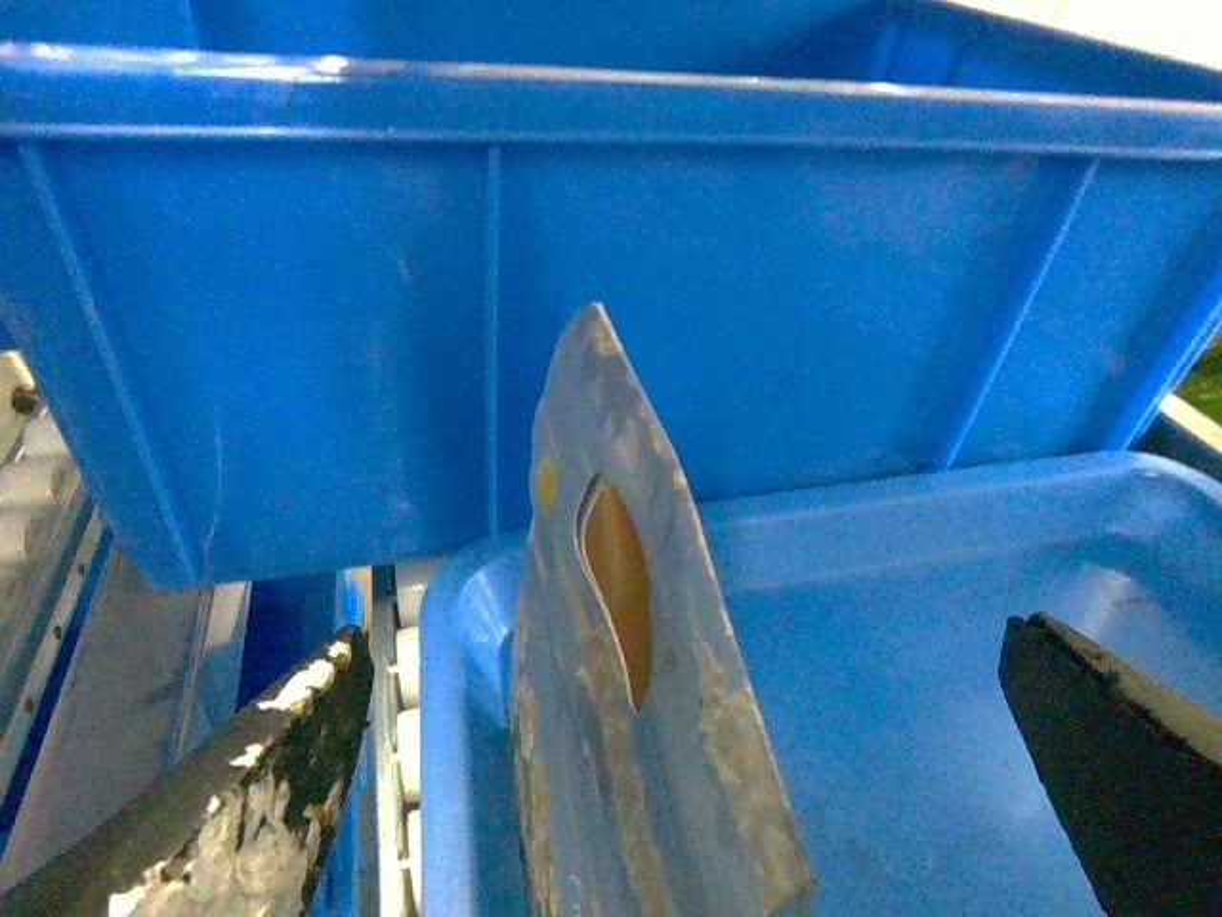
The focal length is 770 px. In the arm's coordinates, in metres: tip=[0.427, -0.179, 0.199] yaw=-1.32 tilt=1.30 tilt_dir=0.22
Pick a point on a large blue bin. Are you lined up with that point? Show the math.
Large blue bin: pixel (294, 277)
Going straight down, the gripper lands at: (698, 648)
Gap right in the image ≈ -0.090 m
Gap up in the image ≈ 0.120 m
Image right, in the arm's axes = (cos(yaw), sin(yaw)) = (cos(-1.32), sin(-1.32)) = (0.248, -0.969)
Image up, in the arm's axes = (-sin(yaw), cos(yaw)) = (0.969, 0.248)
Move = gap right · image right + gap up · image up = -0.090 · (0.248, -0.969) + 0.120 · (0.969, 0.248) = (0.094, 0.117) m
New position = tip + move = (0.427, -0.179) + (0.094, 0.117) = (0.521, -0.062) m
Distance to move = √(0.094² + 0.117²) = 0.150 m
Lined up (within 0.02 m)? 0.150 ≥ 0.02, so no
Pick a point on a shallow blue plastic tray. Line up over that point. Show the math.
Shallow blue plastic tray: pixel (871, 593)
Going straight down, the gripper lands at: (698, 648)
Gap right in the image ≈ 0.103 m
Gap up in the image ≈ 0.124 m
Image right, in the arm's axes = (cos(yaw), sin(yaw)) = (cos(-1.32), sin(-1.32)) = (0.248, -0.969)
Image up, in the arm's axes = (-sin(yaw), cos(yaw)) = (0.969, 0.248)
Move = gap right · image right + gap up · image up = 0.103 · (0.248, -0.969) + 0.124 · (0.969, 0.248) = (0.146, -0.069) m
New position = tip + move = (0.427, -0.179) + (0.146, -0.069) = (0.573, -0.248) m
Distance to move = √(0.146² + (-0.069)²) = 0.161 m
Lined up already (within 0.02 m)? 0.161 ≥ 0.02, so no
